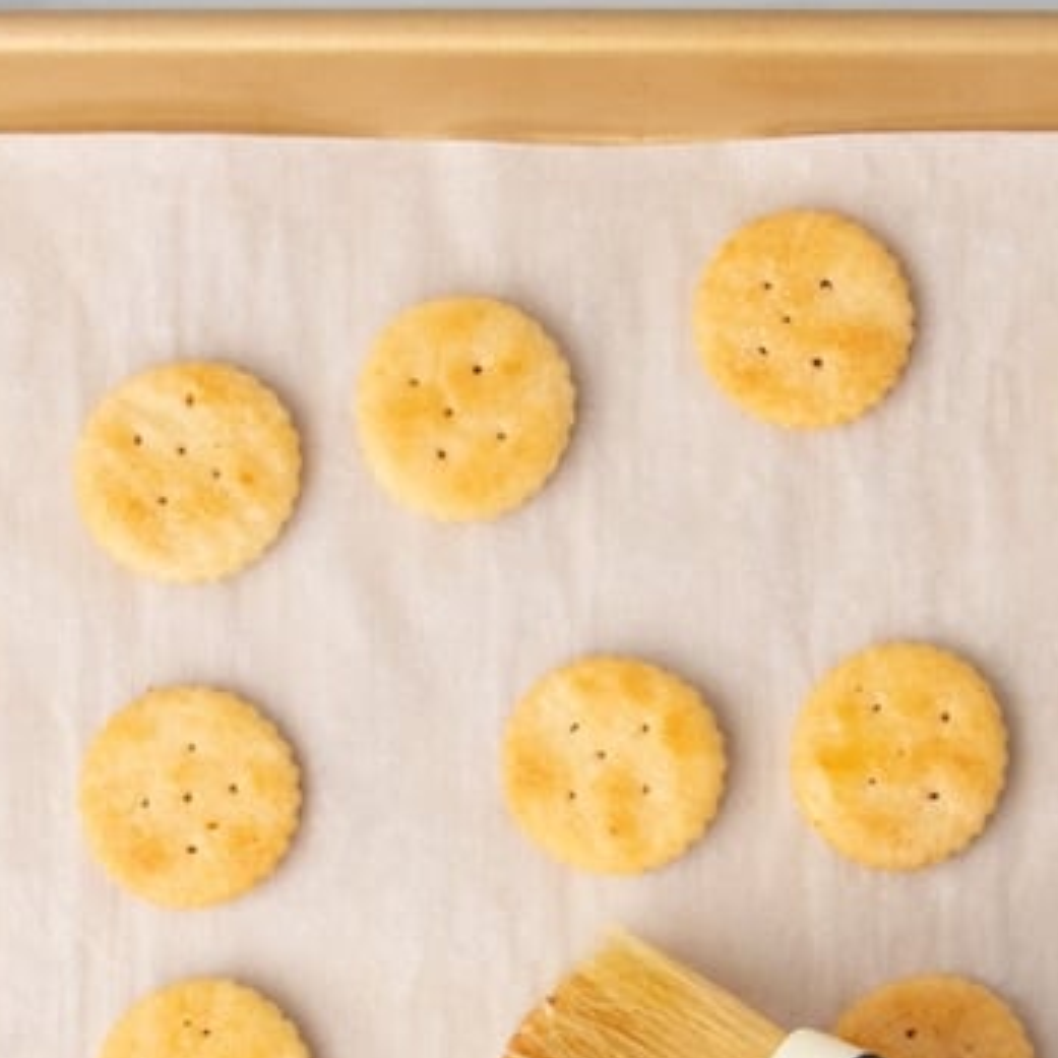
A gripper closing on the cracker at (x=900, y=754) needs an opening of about 4.1 cm.
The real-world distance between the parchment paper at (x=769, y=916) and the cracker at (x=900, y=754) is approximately 3.8 cm.
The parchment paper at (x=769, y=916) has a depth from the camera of 72.3 cm.
